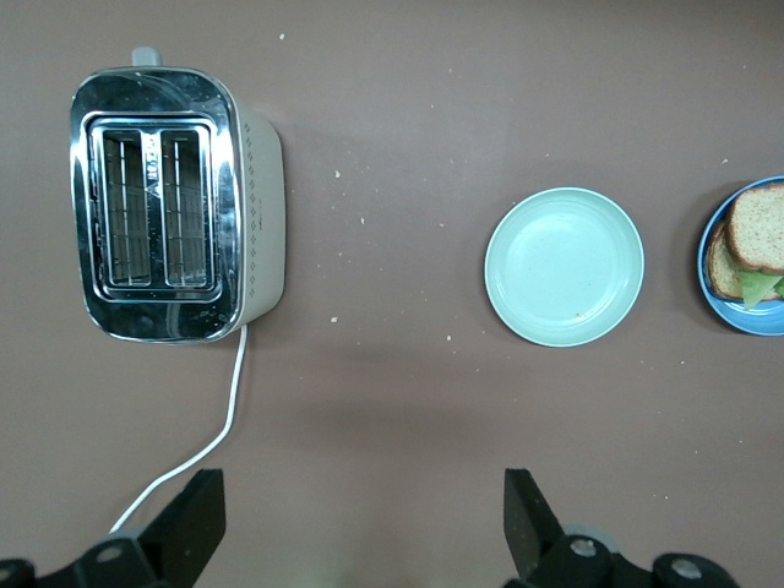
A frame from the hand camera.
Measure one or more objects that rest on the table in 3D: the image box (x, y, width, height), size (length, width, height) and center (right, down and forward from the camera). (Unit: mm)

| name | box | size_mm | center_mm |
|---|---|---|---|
| silver toaster | [70, 48, 215, 295] | [269, 155, 187] | [-204, -101, 511] |

